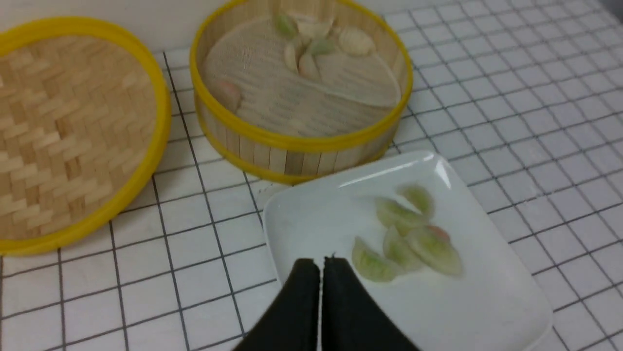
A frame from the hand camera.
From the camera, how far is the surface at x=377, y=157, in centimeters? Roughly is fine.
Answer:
52
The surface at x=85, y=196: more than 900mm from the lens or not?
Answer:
nope
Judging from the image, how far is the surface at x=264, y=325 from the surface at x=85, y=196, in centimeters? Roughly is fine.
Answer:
41
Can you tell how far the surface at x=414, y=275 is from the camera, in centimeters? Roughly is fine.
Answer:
45
